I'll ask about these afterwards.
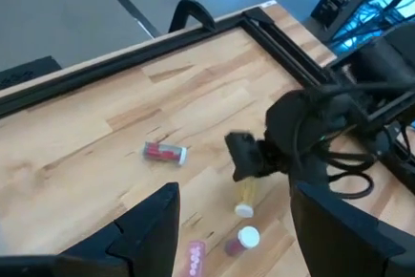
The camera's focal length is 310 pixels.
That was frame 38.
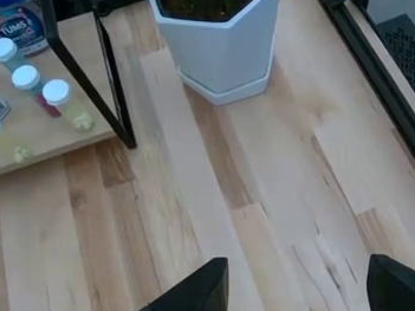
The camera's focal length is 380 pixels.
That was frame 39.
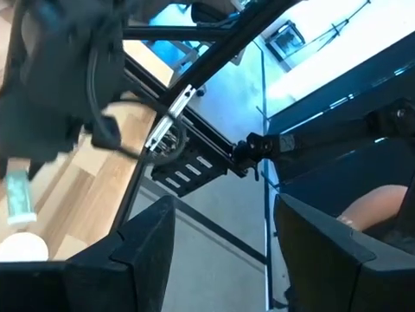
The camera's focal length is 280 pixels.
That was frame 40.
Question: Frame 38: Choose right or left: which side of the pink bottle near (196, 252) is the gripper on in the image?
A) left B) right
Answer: B

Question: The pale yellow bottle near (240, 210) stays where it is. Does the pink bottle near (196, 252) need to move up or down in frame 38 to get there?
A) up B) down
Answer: A

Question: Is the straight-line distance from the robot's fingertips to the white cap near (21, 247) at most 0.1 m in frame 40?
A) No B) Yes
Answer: A

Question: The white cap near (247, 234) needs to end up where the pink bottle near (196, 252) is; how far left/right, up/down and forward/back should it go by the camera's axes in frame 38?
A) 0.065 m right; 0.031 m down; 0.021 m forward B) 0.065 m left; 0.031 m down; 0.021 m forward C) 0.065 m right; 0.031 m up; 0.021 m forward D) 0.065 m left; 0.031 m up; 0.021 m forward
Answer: B

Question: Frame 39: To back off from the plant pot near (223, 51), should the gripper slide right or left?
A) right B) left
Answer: A

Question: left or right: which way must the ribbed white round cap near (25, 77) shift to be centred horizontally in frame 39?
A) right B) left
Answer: A

